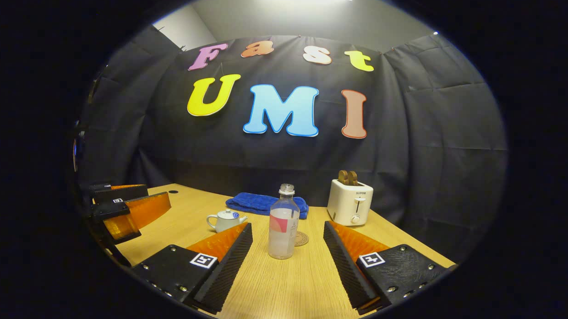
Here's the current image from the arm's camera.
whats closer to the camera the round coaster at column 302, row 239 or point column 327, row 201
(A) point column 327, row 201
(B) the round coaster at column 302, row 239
B
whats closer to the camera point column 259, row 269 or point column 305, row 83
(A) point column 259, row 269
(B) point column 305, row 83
A
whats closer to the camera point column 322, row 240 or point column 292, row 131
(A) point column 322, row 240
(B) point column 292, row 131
A
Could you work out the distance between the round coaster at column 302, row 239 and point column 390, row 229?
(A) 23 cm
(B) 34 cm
B
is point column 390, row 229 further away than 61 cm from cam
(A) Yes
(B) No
B
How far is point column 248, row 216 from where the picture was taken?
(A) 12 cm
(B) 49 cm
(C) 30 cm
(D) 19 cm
B
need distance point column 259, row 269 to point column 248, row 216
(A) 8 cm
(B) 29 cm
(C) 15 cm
B
